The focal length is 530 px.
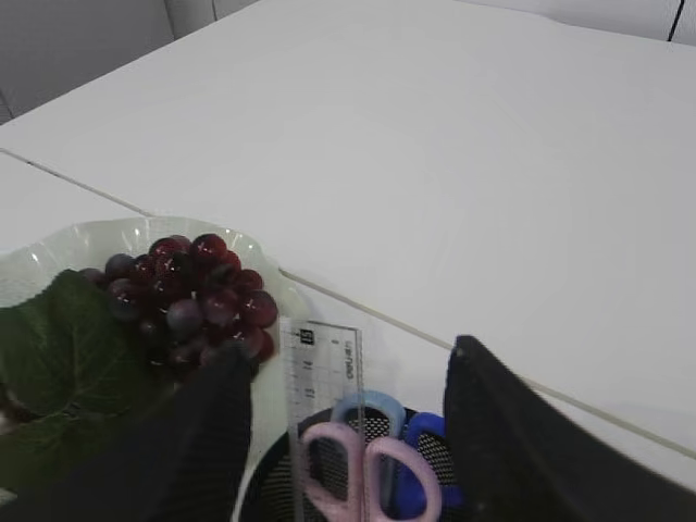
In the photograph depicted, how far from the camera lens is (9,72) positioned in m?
0.916

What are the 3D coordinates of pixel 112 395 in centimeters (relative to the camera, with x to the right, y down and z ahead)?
(-11.8, 7.7, 26.7)

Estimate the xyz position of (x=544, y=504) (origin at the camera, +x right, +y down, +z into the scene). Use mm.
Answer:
(24, 32, 66)

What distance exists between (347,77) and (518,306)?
1.240 ft

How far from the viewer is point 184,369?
29.7cm

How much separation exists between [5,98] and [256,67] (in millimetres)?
547

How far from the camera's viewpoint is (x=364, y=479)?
0.177m

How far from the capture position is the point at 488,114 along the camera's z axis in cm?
55.3

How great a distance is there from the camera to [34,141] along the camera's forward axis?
55.4cm

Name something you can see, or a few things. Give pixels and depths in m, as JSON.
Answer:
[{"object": "pen holder", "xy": [277, 483], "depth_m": 0.183}]

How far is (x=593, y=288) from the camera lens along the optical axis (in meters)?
0.369

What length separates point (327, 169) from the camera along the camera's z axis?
0.493 m

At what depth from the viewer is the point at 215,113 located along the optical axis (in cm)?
58.1

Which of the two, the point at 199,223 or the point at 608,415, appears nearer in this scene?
the point at 608,415

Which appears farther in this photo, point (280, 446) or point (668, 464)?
point (668, 464)

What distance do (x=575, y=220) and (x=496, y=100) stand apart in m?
0.203

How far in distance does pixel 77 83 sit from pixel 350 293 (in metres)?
0.902

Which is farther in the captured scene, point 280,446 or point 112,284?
point 112,284
